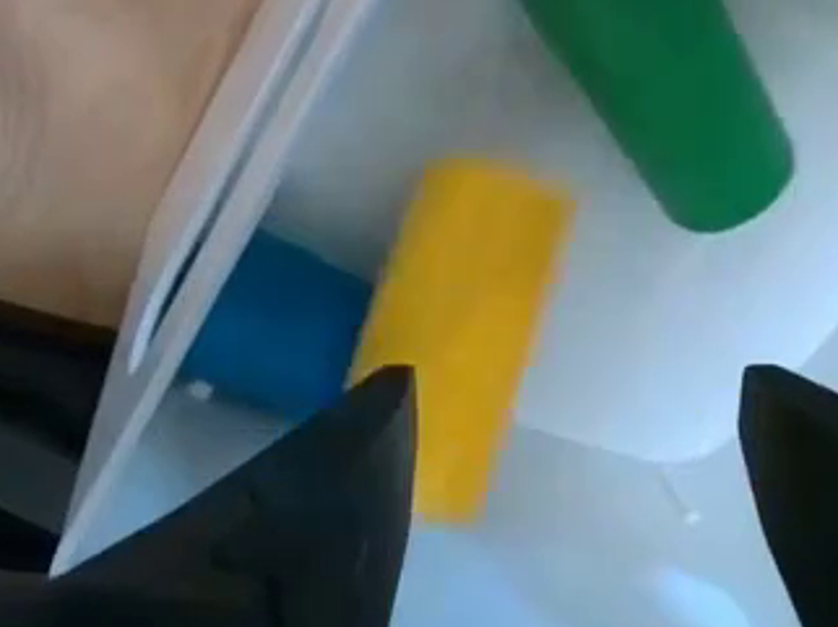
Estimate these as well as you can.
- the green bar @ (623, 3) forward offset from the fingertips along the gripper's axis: 6.0 centimetres.
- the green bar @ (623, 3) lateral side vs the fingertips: Right.
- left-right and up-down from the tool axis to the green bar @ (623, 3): 1.3 centimetres right and 4.7 centimetres up.
